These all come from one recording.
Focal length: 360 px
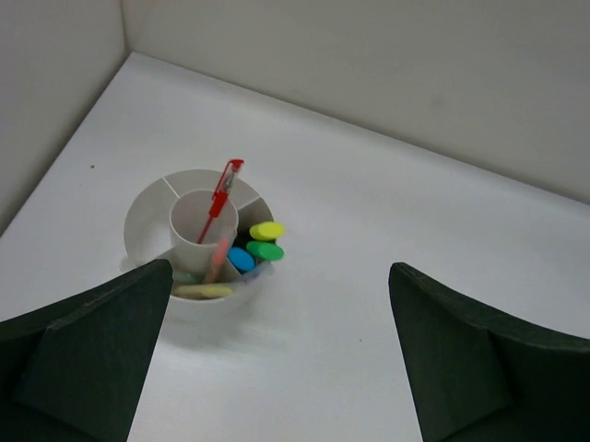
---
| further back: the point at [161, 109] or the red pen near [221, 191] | The point at [161, 109] |
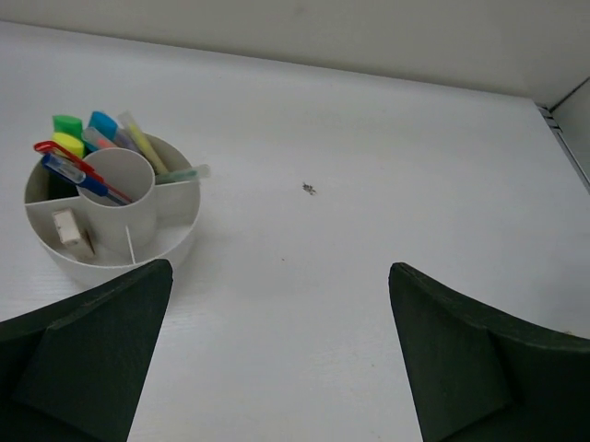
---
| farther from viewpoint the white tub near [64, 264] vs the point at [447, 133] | The point at [447, 133] |
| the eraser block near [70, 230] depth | 30.2 cm |
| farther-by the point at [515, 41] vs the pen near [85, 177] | 39.7 cm |
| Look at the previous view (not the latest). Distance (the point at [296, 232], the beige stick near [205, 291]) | 18.9 cm |
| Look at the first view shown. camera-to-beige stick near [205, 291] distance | 32.9 cm |
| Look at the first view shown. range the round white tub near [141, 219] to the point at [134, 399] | 26.7 cm |
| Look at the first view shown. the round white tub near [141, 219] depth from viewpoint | 35.8 cm |
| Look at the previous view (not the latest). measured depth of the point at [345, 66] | 54.3 cm |
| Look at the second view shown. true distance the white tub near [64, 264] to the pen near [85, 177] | 7.6 cm |
